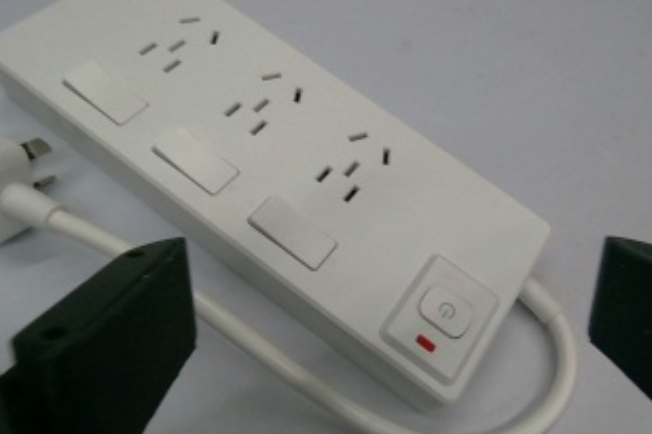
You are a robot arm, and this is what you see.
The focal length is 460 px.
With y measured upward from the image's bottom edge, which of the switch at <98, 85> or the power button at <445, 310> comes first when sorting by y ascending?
the power button
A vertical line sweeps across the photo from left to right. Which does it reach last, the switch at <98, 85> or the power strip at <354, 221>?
the power strip
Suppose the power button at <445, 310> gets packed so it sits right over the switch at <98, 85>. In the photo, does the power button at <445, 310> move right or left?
left
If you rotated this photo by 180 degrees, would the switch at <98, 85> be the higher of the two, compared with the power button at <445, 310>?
no
